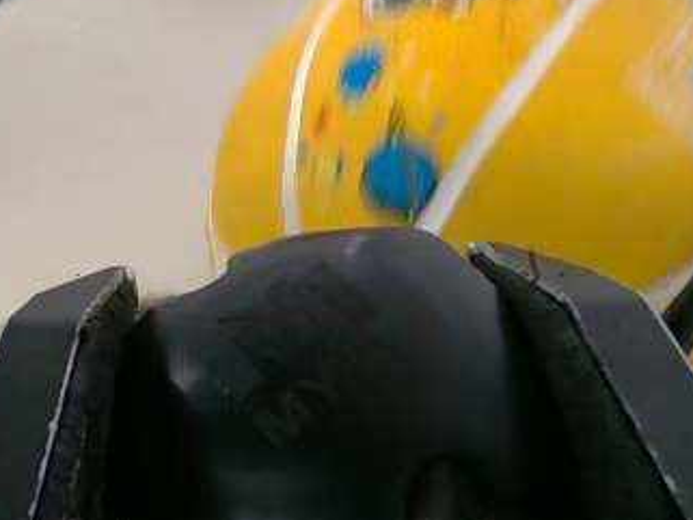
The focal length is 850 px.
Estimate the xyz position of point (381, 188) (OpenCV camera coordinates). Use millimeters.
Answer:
(8, -18, 218)

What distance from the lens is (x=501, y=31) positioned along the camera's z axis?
0.734 ft

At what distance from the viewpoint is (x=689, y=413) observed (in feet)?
0.22

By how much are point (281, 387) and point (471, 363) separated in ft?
0.06

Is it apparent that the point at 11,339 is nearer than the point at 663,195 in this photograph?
Yes

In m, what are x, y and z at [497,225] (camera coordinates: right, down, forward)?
(0.036, -0.008, 0.212)

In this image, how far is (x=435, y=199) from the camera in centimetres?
21.4

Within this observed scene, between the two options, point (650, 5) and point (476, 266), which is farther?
point (650, 5)

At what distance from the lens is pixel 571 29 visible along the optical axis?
0.732 feet

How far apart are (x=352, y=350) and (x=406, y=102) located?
154mm

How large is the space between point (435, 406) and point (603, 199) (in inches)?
5.97

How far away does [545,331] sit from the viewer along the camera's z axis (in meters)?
0.08

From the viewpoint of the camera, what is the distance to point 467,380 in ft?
0.25

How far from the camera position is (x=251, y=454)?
0.234 ft

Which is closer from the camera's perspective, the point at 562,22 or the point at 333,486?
the point at 333,486

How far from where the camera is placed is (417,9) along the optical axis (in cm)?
23.4

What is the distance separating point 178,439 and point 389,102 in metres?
0.16
